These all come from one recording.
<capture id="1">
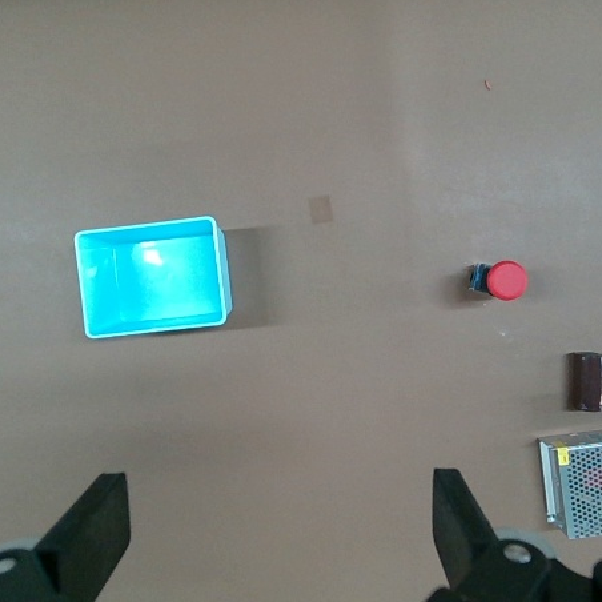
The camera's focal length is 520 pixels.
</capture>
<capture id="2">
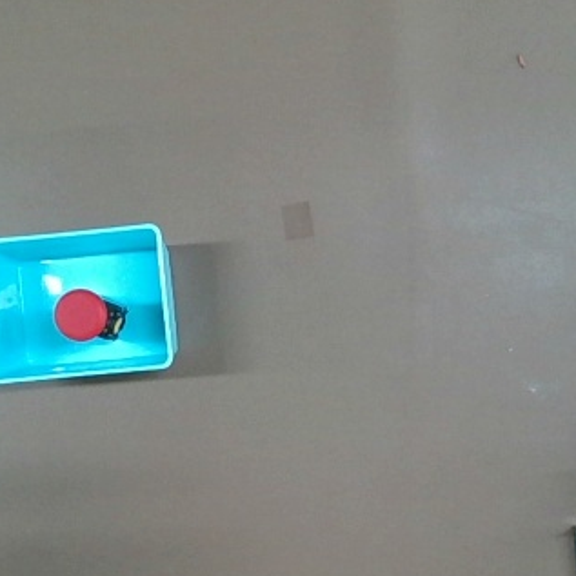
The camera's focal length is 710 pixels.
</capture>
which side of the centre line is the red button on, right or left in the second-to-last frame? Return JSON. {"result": "right"}
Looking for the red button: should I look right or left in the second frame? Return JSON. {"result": "left"}
